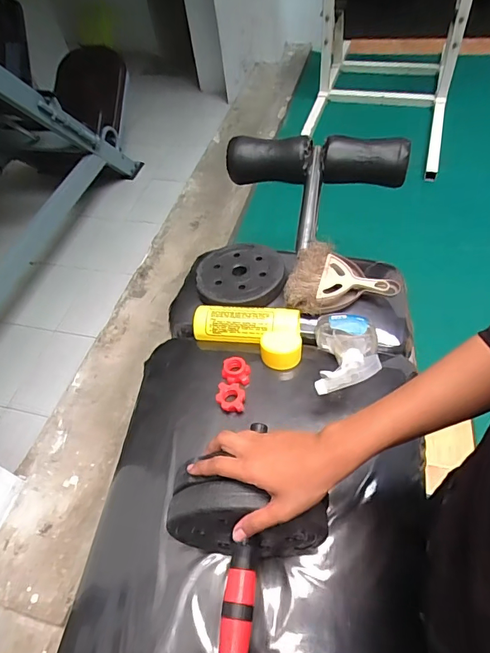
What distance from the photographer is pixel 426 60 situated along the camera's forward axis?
2120mm

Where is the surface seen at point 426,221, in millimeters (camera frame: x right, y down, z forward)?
(720, -418, 1721)

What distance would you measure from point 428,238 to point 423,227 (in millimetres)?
47

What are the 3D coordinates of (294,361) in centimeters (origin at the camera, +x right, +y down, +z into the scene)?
(7.7, 5.5, 66.7)

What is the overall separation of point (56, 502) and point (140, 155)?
2.054 m

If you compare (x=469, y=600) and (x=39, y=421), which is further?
(x=39, y=421)

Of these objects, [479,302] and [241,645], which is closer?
[241,645]

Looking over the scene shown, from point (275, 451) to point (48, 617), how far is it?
98.9 centimetres

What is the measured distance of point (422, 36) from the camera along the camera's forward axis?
84.73 inches

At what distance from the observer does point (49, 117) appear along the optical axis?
73.03 inches

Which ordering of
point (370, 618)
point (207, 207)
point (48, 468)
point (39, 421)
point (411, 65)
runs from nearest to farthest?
point (370, 618)
point (48, 468)
point (39, 421)
point (207, 207)
point (411, 65)

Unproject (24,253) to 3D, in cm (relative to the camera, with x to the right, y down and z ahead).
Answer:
(-110.3, -36.4, 216.5)

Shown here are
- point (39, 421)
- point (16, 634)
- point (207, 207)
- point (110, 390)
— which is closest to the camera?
point (16, 634)

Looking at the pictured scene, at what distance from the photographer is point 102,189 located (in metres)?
2.354

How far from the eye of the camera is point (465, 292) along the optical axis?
66.61 inches

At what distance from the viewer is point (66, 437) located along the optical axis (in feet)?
4.246

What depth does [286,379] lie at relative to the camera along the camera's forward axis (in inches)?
27.35

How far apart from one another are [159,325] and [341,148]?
0.825 meters

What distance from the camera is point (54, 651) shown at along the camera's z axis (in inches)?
40.00

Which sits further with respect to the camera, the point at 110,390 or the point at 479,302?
the point at 479,302

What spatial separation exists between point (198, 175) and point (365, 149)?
1.090 metres

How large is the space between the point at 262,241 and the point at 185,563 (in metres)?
1.340

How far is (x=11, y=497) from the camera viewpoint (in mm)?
1179
